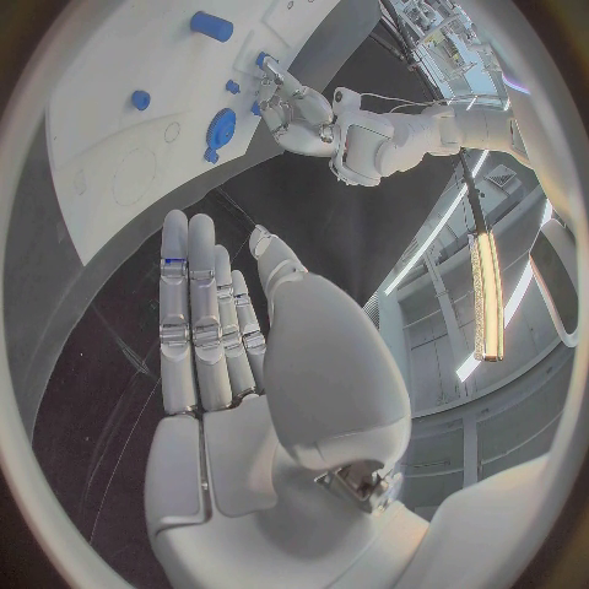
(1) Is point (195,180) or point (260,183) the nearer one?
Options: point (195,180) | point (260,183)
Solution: point (195,180)
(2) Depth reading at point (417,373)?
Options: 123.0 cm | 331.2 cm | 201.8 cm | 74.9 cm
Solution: 201.8 cm
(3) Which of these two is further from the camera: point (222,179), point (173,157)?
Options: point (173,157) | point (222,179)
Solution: point (222,179)
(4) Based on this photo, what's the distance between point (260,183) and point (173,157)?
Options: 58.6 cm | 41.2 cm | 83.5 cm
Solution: 83.5 cm
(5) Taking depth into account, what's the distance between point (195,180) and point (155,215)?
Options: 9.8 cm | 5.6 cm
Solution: 9.8 cm
